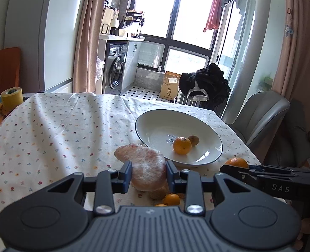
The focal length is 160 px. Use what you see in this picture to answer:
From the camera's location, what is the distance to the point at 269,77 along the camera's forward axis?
3.491ft

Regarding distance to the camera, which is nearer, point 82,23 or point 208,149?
point 208,149

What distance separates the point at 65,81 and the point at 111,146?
3.155 feet

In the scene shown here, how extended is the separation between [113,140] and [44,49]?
81.5 cm

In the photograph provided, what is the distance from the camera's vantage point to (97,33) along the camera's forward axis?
105.0 centimetres

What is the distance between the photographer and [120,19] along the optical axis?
89.88 inches

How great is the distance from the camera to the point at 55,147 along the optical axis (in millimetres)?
250

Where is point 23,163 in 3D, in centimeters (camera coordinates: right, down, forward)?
(-24.2, 7.0, 20.5)

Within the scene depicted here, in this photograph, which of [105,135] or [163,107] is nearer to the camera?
[105,135]

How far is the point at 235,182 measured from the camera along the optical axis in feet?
0.265

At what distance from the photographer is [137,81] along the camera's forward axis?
2.893 meters

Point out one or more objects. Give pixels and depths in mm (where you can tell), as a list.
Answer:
- brownish fruit [157,193]
- bench [47,134]: 274 mm

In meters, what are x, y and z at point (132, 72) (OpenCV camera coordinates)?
(-0.386, -0.936, 2.590)

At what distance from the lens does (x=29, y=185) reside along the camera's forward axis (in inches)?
7.02

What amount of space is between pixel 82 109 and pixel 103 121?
10.0 centimetres

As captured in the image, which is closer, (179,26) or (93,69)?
(93,69)

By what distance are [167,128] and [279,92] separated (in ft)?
3.704

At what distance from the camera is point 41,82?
761 mm
